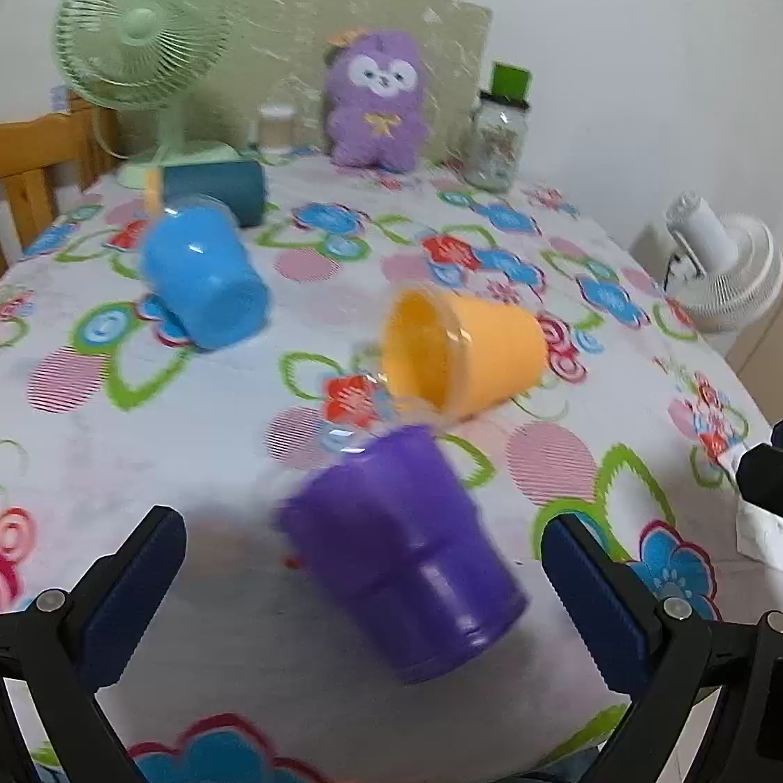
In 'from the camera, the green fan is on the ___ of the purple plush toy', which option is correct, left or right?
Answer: left
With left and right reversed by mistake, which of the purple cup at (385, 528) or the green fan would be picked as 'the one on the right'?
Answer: the green fan
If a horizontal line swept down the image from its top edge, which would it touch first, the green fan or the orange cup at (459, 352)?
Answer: the green fan
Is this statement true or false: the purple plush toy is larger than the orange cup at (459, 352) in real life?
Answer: true
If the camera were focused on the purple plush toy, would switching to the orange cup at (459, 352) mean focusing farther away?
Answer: no
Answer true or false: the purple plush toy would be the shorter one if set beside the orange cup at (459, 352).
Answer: false
